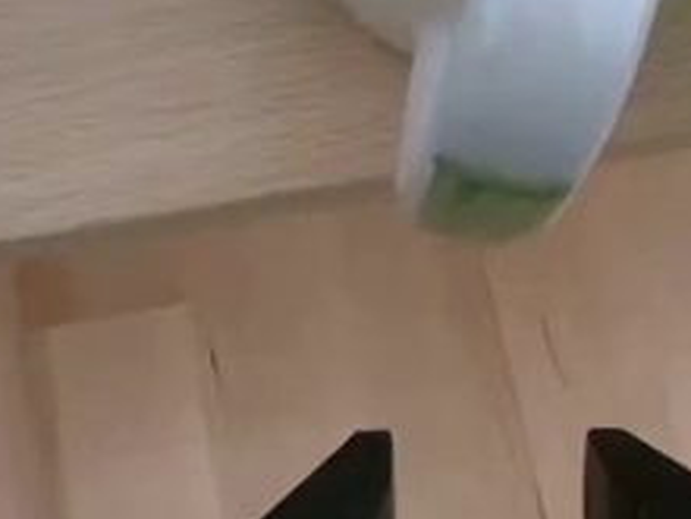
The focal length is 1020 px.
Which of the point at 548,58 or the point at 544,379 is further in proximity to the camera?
the point at 544,379

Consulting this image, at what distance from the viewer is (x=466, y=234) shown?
102mm

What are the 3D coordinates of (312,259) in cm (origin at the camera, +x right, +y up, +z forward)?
(-1.0, 0.0, 31.2)

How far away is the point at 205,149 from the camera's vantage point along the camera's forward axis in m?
0.167

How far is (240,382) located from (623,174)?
0.456 feet

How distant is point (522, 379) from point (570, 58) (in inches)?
9.14

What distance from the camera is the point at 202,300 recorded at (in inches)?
12.03

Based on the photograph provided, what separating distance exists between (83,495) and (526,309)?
0.141 m

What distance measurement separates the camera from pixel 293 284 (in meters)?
0.309

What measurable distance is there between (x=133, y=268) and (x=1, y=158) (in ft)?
0.475

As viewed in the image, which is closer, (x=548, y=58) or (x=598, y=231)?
(x=548, y=58)

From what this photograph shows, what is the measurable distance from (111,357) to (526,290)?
4.97 inches

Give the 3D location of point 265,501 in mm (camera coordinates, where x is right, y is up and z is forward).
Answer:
(-23, -70, 291)

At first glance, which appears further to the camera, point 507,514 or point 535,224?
point 507,514

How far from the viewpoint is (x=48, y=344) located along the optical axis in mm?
299

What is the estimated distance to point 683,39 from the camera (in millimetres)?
182

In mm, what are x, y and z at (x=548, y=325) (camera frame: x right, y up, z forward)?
(63, -21, 311)

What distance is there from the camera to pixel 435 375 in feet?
0.998

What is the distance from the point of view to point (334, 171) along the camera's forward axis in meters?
0.168

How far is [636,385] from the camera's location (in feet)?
1.010

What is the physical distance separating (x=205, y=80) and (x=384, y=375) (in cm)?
15.2
